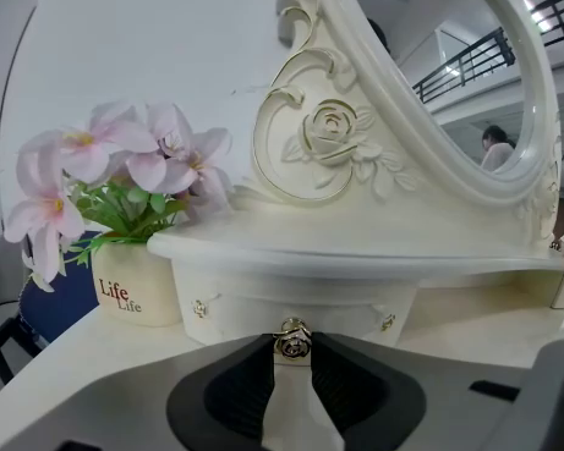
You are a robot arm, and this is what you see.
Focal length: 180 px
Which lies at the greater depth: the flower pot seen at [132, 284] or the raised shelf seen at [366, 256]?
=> In this photo, of the flower pot seen at [132, 284] and the raised shelf seen at [366, 256], the more distant one is the flower pot.
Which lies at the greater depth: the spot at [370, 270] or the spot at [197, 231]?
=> In this photo, of the spot at [370, 270] and the spot at [197, 231], the more distant one is the spot at [197, 231].
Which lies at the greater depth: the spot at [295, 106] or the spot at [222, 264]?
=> In this photo, of the spot at [295, 106] and the spot at [222, 264], the more distant one is the spot at [295, 106].
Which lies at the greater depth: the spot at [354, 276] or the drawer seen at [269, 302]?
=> In this photo, of the spot at [354, 276] and the drawer seen at [269, 302], the more distant one is the drawer seen at [269, 302].
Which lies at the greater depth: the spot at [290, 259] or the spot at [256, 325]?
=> In this photo, of the spot at [290, 259] and the spot at [256, 325], the more distant one is the spot at [256, 325].
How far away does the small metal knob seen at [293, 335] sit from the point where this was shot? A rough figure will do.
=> The small metal knob seen at [293, 335] lies at roughly 0.10 meters from the camera.
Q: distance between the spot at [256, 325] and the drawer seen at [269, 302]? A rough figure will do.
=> Straight-line distance, the spot at [256, 325] to the drawer seen at [269, 302]: 0.02 meters.
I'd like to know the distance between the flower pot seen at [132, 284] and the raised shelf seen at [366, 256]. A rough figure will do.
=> The Euclidean distance from the flower pot seen at [132, 284] to the raised shelf seen at [366, 256] measures 0.17 meters.
